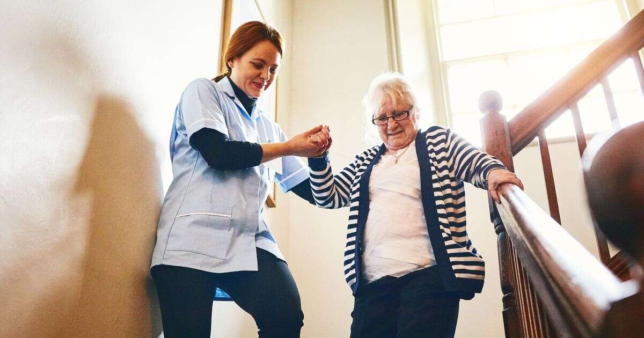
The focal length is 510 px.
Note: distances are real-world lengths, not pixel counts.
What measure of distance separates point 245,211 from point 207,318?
285 mm

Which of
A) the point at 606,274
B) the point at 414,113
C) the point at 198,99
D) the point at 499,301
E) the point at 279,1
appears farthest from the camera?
the point at 279,1

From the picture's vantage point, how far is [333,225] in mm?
2816

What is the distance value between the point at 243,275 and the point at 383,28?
92.6 inches

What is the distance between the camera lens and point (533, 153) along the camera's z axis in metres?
2.92

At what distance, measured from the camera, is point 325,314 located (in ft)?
8.57

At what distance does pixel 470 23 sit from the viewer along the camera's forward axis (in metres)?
3.61

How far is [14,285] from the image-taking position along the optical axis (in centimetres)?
88

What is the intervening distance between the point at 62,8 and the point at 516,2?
10.7ft

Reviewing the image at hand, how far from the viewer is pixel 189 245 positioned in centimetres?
119

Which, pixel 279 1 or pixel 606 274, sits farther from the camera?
pixel 279 1

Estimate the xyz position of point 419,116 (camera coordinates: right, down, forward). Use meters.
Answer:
(0.32, -0.17, 1.64)

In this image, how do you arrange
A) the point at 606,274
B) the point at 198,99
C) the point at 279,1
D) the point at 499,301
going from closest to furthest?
the point at 606,274 < the point at 198,99 < the point at 499,301 < the point at 279,1

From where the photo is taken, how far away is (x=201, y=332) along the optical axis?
114 centimetres

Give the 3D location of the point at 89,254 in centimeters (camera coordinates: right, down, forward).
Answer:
(-51, 19, 111)

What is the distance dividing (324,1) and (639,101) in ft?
6.76

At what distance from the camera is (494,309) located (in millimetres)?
2533

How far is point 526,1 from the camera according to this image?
3.57m

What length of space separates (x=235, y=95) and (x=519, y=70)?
253cm

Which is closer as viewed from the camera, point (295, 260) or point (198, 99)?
point (198, 99)

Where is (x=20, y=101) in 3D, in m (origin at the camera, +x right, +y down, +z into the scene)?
(-0.55, -0.12, 0.93)

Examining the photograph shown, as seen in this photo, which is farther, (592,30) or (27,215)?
(592,30)

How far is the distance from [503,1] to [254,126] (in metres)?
2.77
